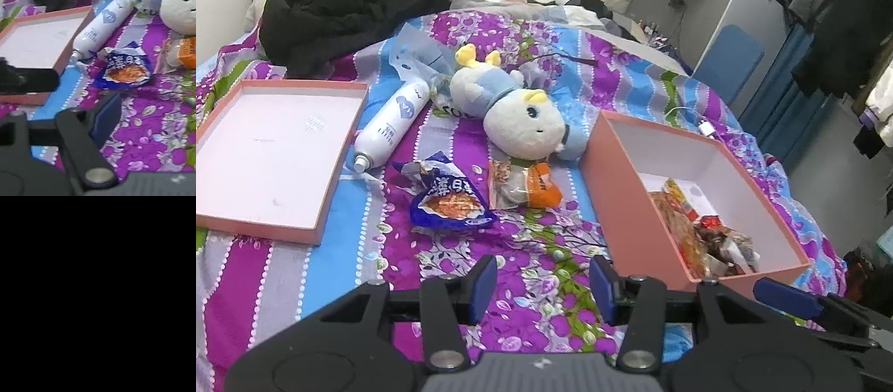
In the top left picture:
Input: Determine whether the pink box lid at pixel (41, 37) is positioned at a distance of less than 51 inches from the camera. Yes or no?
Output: Yes.
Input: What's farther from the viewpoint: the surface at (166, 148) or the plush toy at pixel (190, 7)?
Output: The plush toy at pixel (190, 7).
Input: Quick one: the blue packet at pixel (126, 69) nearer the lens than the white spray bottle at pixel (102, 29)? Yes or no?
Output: Yes.
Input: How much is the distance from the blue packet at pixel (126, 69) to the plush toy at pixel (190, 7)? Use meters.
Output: Approx. 0.176 meters.
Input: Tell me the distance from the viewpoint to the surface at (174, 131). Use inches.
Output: Approx. 15.5 inches.
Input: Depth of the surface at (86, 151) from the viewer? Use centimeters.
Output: Approx. 7.7 centimeters.
